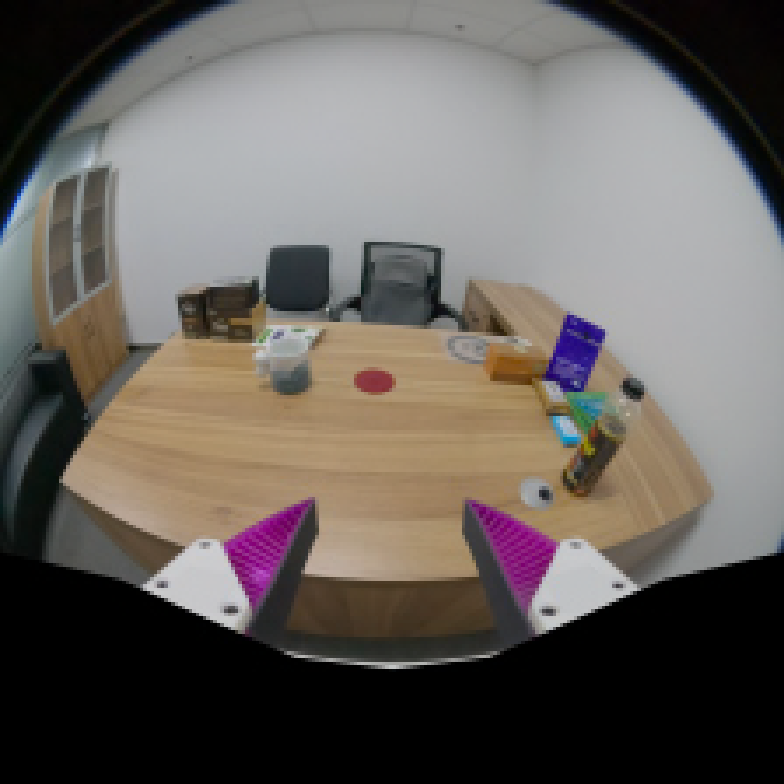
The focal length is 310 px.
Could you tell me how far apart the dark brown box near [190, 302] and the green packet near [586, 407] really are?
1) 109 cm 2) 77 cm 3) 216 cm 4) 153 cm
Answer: 1
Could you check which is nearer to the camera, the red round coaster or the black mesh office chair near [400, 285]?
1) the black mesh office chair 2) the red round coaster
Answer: 2
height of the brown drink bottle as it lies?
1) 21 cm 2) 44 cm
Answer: 1
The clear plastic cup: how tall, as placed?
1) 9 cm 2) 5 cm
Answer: 1
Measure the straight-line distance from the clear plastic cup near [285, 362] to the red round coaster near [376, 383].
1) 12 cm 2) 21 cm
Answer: 2
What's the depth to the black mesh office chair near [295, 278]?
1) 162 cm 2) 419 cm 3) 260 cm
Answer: 1
